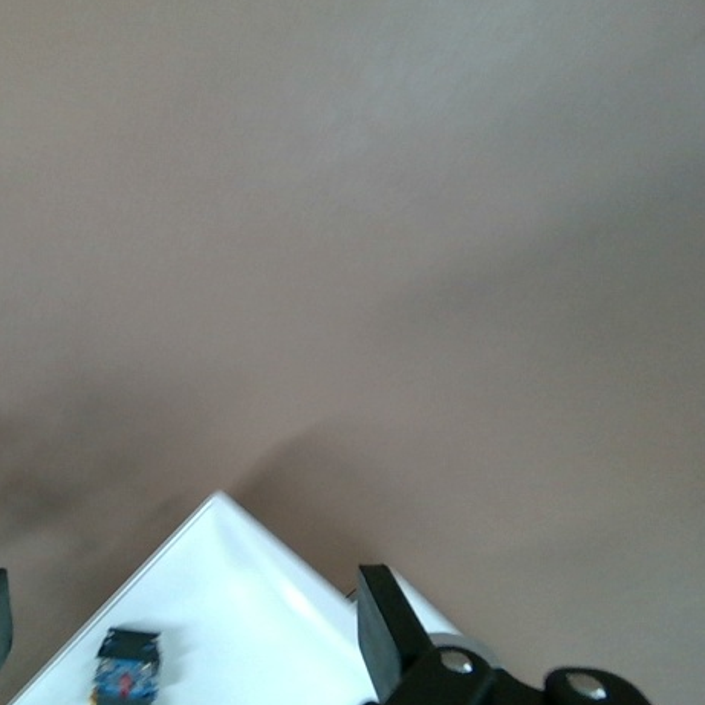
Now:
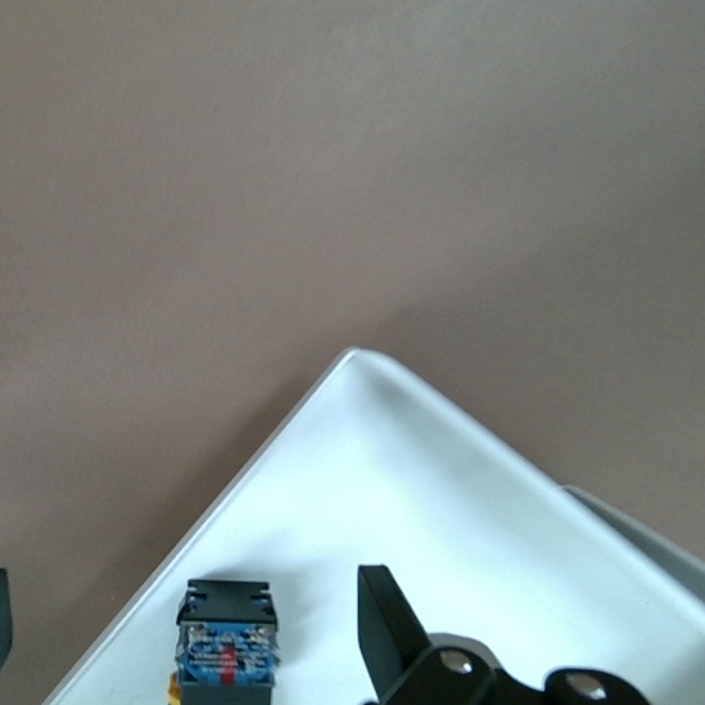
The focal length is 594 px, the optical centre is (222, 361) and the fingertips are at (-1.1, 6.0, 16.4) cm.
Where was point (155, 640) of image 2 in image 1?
[83, 666]
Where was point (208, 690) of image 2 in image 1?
[113, 700]
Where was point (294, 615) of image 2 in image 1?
[175, 654]
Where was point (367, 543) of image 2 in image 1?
[221, 614]
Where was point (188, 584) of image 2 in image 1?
[108, 631]
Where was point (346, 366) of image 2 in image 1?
[210, 508]
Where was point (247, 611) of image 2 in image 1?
[139, 653]
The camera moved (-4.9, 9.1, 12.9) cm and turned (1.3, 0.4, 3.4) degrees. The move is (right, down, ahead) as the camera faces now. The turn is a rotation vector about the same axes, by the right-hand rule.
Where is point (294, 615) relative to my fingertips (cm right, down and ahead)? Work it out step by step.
Same point in image 1: (175, 654)
Lens distortion: small
Without the rotation = (175, 654) rotated by (-1.3, -0.4, -3.4) degrees = (188, 674)
Parallax in x = 188 - 294 = -106 px
Pixels from centre = 188 - 222 = -34 px
Depth = (focal length · move right - pixels from centre · move ahead) / parallax = (594 · (-4.9) - (-34) · 12.9) / (-106) = (-2910.6 - (-438.6)) / (-106) = -2472 / (-106) = 23.3 cm
Right of the camera = (x - centre x) · depth / focal length = (294 - 222) · 23.3 / 594 = 2.8 cm
Down from the camera = (y - centre y) · depth / focal length = (615 - 361) · 23.3 / 594 = 10.0 cm
Offset = (right, down, depth) - fingertips = (2.8, 10.0, 23.3) - (-1.1, 6.0, 16.4) = (3.9, 4.0, 6.9) cm
If I closed now, would that point be between the fingertips? no
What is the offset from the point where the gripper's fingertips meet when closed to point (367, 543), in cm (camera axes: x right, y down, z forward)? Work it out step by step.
Same point in image 1: (221, 614)
Lens distortion: small
Without the rotation = (221, 614) rotated by (-1.3, -0.4, -3.4) degrees = (232, 630)
Parallax in x = 232 - 367 = -135 px
Pixels from centre = 232 - 222 = 10 px
Depth = (focal length · move right - pixels from centre · move ahead) / parallax = (594 · (-4.9) - 10 · 12.9) / (-135) = (-2910.6 - 129) / (-135) = -3039.6 / (-135) = 22.5 cm
Right of the camera = (x - centre x) · depth / focal length = (367 - 222) · 22.5 / 594 = 5.5 cm
Down from the camera = (y - centre y) · depth / focal length = (543 - 361) · 22.5 / 594 = 6.9 cm
Offset = (right, down, depth) - fingertips = (5.5, 6.9, 22.5) - (-1.1, 6.0, 16.4) = (6.6, 0.9, 6.1) cm
If I closed now, would that point be between the fingertips? no
